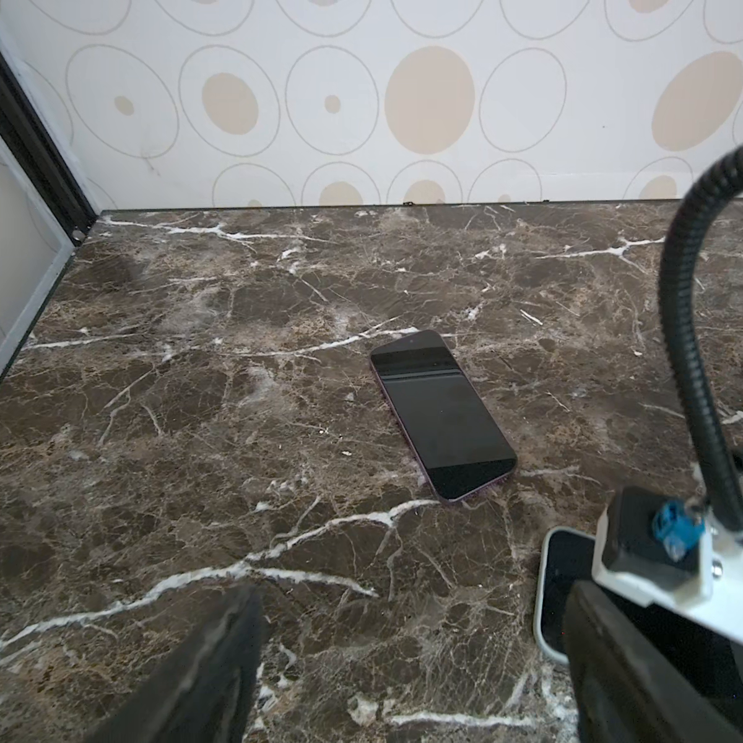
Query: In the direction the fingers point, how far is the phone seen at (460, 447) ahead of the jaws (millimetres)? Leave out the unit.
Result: 203
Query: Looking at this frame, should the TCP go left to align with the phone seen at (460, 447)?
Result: Nope.
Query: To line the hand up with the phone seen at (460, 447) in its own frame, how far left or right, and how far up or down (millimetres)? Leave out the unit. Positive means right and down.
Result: [41, 107]
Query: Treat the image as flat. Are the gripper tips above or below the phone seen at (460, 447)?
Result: Below.
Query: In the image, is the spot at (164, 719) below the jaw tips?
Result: Yep.
